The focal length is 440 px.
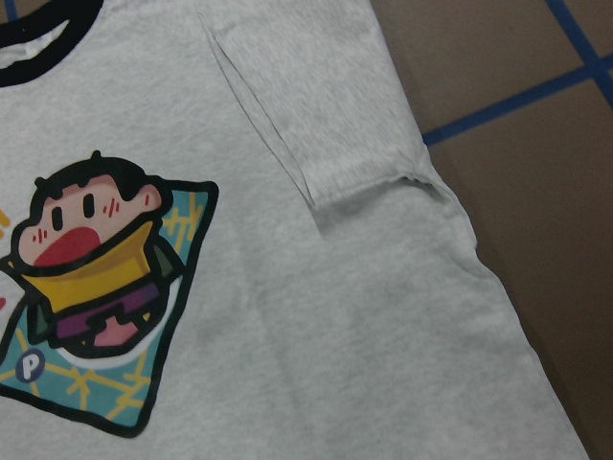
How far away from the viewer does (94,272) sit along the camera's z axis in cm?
32.9

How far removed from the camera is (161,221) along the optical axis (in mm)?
327

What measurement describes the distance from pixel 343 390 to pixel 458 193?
0.482 feet

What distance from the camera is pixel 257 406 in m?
0.29

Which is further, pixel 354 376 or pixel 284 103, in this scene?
pixel 284 103

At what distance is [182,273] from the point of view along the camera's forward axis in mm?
315

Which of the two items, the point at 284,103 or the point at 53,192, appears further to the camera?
the point at 53,192

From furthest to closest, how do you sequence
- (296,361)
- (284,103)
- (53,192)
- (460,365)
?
1. (53,192)
2. (284,103)
3. (296,361)
4. (460,365)

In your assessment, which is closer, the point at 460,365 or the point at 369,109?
the point at 460,365

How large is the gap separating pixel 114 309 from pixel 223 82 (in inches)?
7.36

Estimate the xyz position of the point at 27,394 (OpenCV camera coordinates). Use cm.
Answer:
(-20.5, 12.1, 32.2)

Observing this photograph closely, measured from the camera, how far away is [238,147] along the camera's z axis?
32.7 cm

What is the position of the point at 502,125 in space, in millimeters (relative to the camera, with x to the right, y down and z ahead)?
(129, -69, 293)

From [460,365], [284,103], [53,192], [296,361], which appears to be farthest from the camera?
[53,192]

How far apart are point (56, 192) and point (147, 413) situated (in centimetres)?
18.4

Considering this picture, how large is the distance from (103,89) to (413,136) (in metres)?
0.25

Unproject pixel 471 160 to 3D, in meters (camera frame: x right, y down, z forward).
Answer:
(0.108, -0.045, 0.292)

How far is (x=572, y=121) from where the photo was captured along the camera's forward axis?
0.934 ft

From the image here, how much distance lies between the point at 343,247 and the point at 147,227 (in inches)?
5.74

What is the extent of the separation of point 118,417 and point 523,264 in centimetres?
28.8

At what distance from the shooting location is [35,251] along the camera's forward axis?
1.122 feet

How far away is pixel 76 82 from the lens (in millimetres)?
366

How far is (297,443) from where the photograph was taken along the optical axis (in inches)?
10.93
